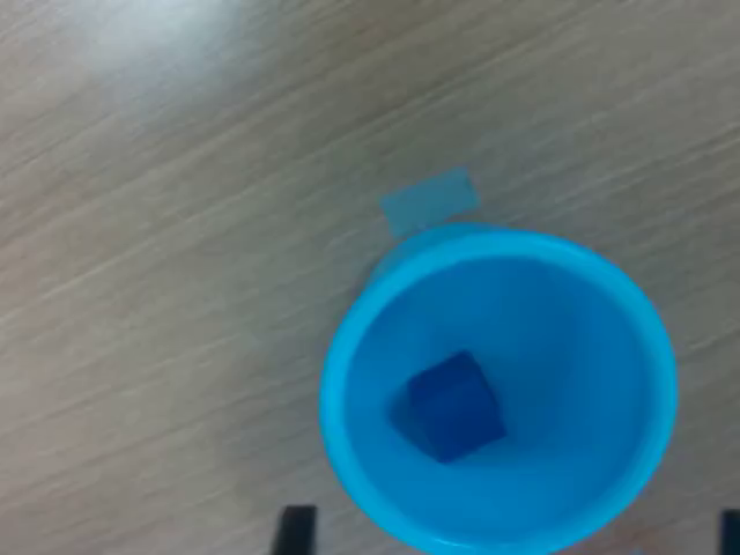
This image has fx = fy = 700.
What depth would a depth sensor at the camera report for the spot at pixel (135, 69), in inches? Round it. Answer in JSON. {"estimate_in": 10}
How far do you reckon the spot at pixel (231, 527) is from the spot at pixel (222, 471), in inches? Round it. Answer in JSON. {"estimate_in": 1}
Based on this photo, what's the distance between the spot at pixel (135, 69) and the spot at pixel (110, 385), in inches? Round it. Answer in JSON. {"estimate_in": 5}
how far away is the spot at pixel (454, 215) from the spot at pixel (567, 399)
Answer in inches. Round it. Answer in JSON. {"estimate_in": 3}
